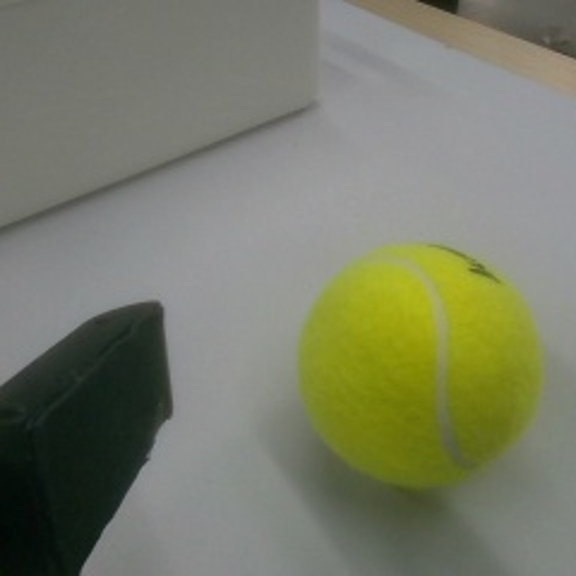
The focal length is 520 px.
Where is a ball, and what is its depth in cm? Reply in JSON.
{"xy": [421, 361], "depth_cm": 11.7}
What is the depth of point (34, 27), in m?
0.20
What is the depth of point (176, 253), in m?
0.23
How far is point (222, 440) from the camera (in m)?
0.17
